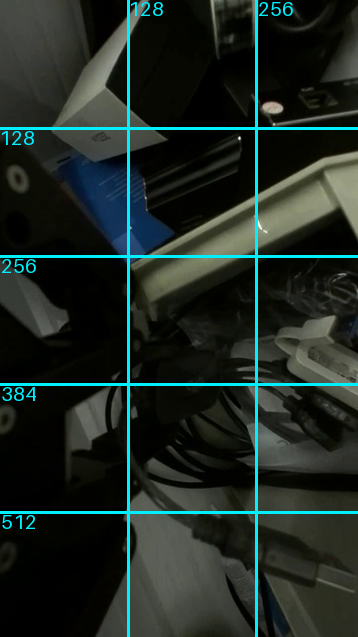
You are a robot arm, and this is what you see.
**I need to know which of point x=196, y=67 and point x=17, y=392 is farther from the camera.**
point x=196, y=67

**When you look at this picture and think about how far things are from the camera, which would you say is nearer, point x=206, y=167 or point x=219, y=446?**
point x=206, y=167

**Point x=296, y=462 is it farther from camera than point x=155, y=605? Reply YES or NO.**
NO

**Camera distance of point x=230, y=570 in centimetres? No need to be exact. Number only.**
34

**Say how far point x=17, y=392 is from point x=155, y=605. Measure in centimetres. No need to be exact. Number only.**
46

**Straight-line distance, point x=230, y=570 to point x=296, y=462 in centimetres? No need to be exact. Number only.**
13

